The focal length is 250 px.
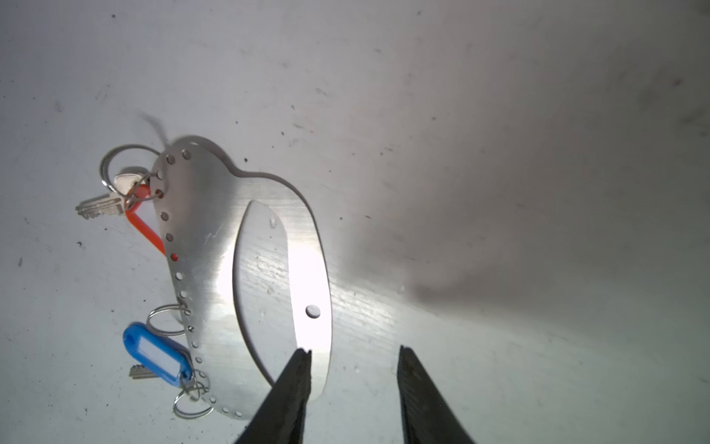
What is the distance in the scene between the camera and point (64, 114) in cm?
12.4

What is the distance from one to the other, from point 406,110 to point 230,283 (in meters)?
0.117

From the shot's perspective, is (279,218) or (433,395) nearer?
(433,395)

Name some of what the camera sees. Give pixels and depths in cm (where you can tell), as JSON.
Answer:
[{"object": "blue tag", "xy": [157, 355], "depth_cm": 15.6}, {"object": "keyring", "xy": [203, 250]}, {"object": "red-orange tag", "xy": [144, 226], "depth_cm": 13.2}]

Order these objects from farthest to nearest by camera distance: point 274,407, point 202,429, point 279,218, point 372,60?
point 202,429
point 279,218
point 372,60
point 274,407

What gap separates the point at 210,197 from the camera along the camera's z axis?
0.398 feet

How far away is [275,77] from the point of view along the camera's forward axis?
0.101 metres

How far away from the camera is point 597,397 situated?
0.111m

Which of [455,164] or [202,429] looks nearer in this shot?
[455,164]

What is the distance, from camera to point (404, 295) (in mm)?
116

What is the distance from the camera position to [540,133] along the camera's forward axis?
90 mm

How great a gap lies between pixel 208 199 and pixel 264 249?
36 mm

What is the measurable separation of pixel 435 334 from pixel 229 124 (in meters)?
0.130

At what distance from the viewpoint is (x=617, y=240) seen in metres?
0.094

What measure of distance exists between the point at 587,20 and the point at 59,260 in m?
0.278

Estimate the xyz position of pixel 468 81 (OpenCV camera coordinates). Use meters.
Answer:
(0.041, -0.046, 0.090)

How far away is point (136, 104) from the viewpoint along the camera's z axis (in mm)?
116

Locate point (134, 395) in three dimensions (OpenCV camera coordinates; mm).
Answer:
(-153, 115, 173)
